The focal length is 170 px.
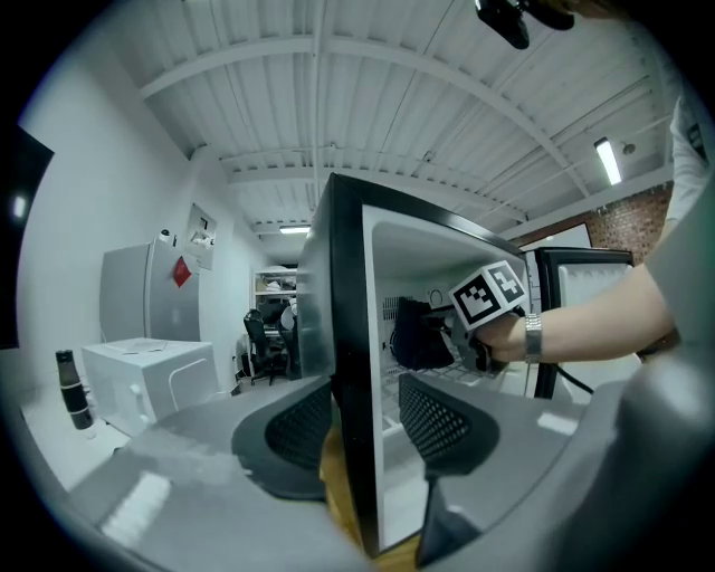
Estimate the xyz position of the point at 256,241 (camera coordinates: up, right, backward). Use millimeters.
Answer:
(1078, -2354, -3255)

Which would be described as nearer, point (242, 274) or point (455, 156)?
point (455, 156)

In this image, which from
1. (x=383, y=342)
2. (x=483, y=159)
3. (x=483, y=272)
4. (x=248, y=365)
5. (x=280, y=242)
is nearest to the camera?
(x=483, y=272)

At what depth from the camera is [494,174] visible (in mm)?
1861

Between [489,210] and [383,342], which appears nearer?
[383,342]

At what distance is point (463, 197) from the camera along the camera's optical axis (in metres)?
2.365

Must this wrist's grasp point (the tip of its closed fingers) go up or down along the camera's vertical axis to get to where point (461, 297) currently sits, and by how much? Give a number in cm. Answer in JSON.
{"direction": "up", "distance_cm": 4.4}

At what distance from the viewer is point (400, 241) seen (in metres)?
0.153

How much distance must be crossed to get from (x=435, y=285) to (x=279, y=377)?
2930 mm

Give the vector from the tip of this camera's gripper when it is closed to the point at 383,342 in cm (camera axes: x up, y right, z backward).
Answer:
(-5.4, 3.3, -23.0)

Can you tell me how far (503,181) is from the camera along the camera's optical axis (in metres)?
1.946

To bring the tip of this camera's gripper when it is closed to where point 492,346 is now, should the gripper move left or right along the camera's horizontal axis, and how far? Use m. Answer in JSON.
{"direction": "right", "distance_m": 0.178}

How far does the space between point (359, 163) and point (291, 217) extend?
1.878 m

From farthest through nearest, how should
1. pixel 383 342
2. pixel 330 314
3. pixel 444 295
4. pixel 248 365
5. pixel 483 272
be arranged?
pixel 248 365 > pixel 444 295 > pixel 383 342 > pixel 483 272 > pixel 330 314

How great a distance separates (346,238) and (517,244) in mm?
4753

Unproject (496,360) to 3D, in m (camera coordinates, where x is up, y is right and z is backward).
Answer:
(-0.103, 0.197, -0.202)

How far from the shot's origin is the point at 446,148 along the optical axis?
1.561 meters

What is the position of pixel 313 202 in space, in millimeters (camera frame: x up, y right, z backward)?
(1568, -895, -2724)

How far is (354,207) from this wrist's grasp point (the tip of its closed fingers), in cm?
10.9

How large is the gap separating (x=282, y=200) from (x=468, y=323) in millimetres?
3237

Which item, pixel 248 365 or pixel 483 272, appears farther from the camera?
pixel 248 365

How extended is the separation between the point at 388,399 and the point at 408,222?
21.8 centimetres

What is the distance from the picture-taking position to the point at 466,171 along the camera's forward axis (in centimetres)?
191.7

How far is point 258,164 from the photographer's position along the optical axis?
66.12 inches

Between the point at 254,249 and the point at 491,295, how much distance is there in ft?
12.869

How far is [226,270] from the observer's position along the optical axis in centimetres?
194.4

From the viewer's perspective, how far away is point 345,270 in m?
0.097
